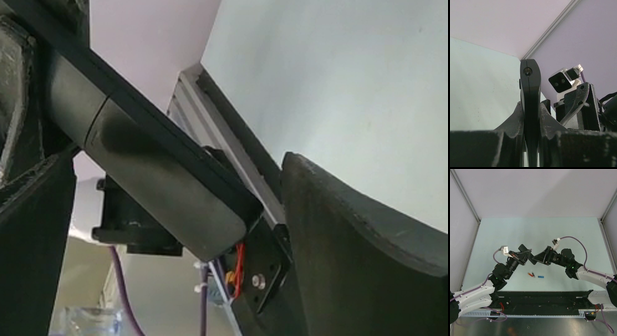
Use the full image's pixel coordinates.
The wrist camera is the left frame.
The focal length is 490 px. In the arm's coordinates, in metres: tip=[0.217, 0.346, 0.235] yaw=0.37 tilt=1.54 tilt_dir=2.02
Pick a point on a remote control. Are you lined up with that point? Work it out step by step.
Remote control: at (89, 99)
Going straight down, the gripper lands at: (176, 162)
Gap right in the image ≈ 0.001 m
Gap up in the image ≈ 0.016 m
Image right, in the arm's axes = (cos(yaw), sin(yaw)) = (cos(0.37), sin(0.37)) = (0.932, 0.362)
Image up, in the arm's axes = (-sin(yaw), cos(yaw)) = (-0.362, 0.932)
Move = gap right · image right + gap up · image up = 0.001 · (0.932, 0.362) + 0.016 · (-0.362, 0.932) = (-0.005, 0.015) m
Target = tip + move = (0.217, 0.346) + (-0.005, 0.015) = (0.212, 0.361) m
Distance to move = √((-0.005)² + 0.015²) = 0.016 m
Lined up (within 0.02 m)? 0.016 < 0.02, so yes
